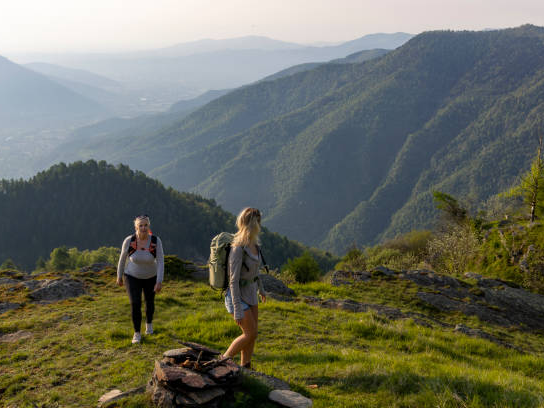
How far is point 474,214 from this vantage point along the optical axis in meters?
63.5

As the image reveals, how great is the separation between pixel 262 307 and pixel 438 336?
19.1 ft

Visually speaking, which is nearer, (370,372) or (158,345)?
(370,372)

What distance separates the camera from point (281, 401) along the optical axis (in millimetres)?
5739

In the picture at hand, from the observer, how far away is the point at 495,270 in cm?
2926

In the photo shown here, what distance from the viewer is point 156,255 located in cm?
954

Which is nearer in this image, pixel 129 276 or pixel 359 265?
pixel 129 276

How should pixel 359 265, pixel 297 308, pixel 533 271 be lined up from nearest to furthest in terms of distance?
1. pixel 297 308
2. pixel 533 271
3. pixel 359 265

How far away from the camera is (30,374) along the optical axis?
7948 millimetres

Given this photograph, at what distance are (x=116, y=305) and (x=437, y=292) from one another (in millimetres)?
15625

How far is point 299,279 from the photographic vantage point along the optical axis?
2909 centimetres

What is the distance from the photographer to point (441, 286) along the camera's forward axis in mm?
20839

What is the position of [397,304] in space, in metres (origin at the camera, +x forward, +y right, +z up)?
(17.93, 6.04, -4.85)

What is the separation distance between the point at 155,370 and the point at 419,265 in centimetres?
3504

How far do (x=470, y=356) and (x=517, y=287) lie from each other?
1508 centimetres

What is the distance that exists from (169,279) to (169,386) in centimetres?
1447

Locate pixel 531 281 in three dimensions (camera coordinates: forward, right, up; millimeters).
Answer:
(25116, 17440, -5225)

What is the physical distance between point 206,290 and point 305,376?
1001 centimetres

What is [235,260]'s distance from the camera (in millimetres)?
6910

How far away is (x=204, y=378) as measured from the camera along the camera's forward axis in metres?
5.59

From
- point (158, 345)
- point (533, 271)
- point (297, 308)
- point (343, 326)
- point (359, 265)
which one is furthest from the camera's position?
point (359, 265)

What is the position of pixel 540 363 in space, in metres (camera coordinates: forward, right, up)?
(9.94, 7.14, -4.25)

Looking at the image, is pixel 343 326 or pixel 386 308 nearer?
pixel 343 326
